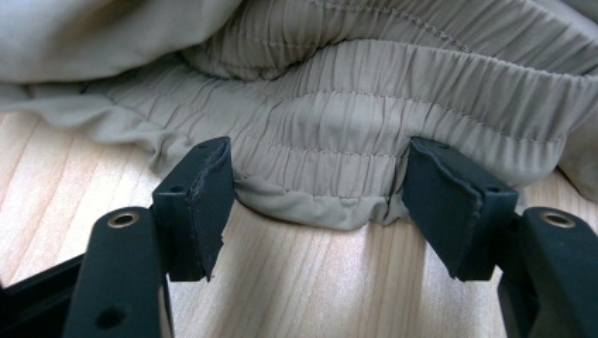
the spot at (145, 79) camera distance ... 116 mm
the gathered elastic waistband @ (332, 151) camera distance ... 100 mm
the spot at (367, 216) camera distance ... 97 mm
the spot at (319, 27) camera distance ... 111 mm
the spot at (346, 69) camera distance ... 108 mm
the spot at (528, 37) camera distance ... 88 mm
